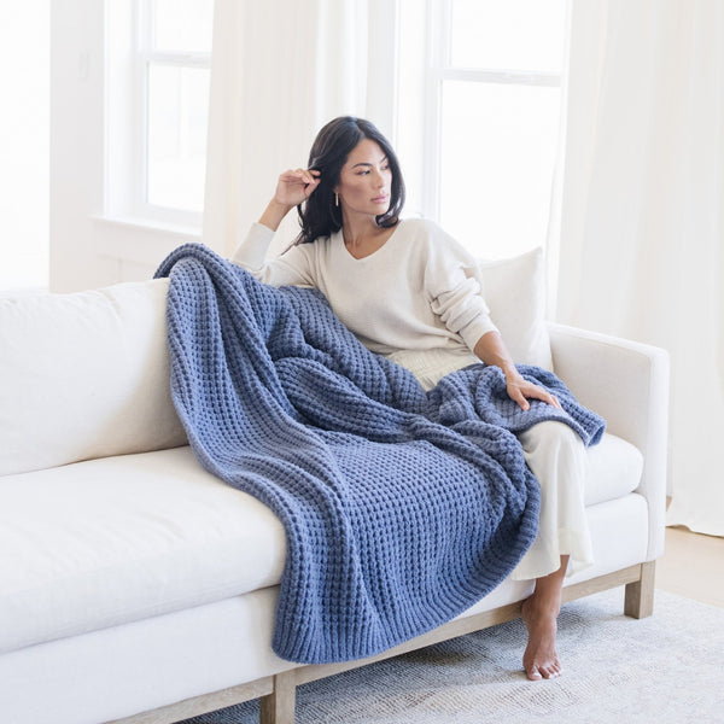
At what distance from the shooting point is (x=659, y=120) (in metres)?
3.09

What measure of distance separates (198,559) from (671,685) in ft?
3.36

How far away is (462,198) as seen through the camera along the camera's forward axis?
3822mm

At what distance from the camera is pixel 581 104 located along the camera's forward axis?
322 cm

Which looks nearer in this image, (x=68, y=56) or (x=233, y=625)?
(x=233, y=625)

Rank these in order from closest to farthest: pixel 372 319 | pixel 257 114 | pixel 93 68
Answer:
pixel 372 319 → pixel 257 114 → pixel 93 68

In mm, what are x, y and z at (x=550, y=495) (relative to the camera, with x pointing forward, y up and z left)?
(2205, -263, -373)

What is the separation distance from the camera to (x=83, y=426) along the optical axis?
2223mm

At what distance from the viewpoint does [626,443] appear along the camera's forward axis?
249 cm

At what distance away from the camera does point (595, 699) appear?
7.08 ft

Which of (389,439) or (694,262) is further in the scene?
(694,262)

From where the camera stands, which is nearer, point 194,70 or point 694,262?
point 694,262

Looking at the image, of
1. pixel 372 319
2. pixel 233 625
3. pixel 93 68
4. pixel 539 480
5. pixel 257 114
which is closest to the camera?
pixel 233 625

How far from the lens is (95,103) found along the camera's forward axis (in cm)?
496

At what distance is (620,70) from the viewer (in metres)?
3.10

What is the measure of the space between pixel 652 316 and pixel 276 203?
1.15 meters

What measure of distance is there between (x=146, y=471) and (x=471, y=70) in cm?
209

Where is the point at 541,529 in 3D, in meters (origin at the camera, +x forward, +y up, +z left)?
(2.21, -0.33, -0.35)

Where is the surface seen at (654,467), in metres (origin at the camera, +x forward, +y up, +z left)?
(2.53, -0.24, -0.66)

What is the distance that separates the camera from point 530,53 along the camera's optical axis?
140 inches

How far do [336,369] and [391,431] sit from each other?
8.6 inches

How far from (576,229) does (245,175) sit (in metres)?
1.42

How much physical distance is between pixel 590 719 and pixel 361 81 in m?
2.41
